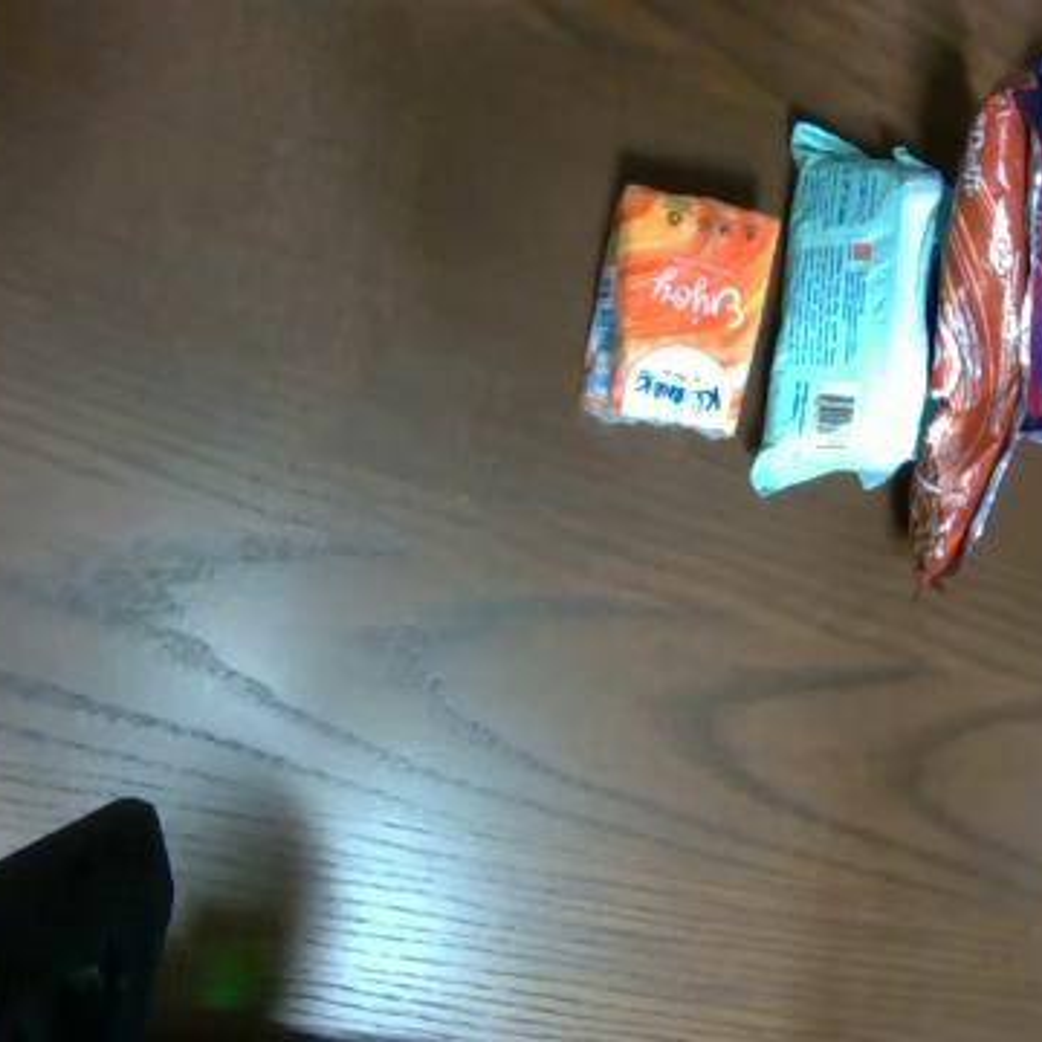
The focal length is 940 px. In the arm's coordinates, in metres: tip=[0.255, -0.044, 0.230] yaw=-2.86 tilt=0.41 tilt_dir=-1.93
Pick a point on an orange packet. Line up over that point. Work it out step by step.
Orange packet: pixel (687, 264)
Where the gripper would land: (437, 526)
Error right in the picture ≈ 0.077 m
Error up in the picture ≈ 0.088 m
Picture right, in the arm's axes = (cos(yaw), sin(yaw)) = (cos(-2.86), sin(-2.86)) = (-0.961, -0.278)
Picture up, in the arm's axes = (-sin(yaw), cos(yaw)) = (0.278, -0.961)
Move = error right × picture right + error up × picture up = 0.077 × (-0.961, -0.278) + 0.088 × (0.278, -0.961) = (-0.050, -0.106) m
Target = tip + move = (0.255, -0.044) + (-0.050, -0.106) = (0.205, -0.150) m
Distance to move = √((-0.050)² + (-0.106)²) = 0.117 m
Already lined up (within 0.02 m)? 0.117 ≥ 0.02, so no
